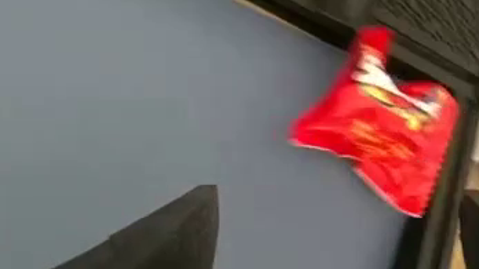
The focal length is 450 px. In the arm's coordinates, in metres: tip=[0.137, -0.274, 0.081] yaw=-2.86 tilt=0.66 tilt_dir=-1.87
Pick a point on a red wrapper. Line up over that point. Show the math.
Red wrapper: pixel (378, 122)
Going straight down, the gripper lands at: (241, 203)
Gap right in the image ≈ 0.050 m
Gap up in the image ≈ 0.035 m
Image right, in the arm's axes = (cos(yaw), sin(yaw)) = (cos(-2.86), sin(-2.86)) = (-0.961, -0.278)
Image up, in the arm's axes = (-sin(yaw), cos(yaw)) = (0.278, -0.961)
Move = gap right × image right + gap up × image up = 0.050 × (-0.961, -0.278) + 0.035 × (0.278, -0.961) = (-0.038, -0.048) m
Target = tip + move = (0.137, -0.274) + (-0.038, -0.048) = (0.099, -0.322) m
Length of the move = √((-0.038)² + (-0.048)²) = 0.061 m
Lined up to begin with (within 0.02 m)? 0.061 ≥ 0.02, so no
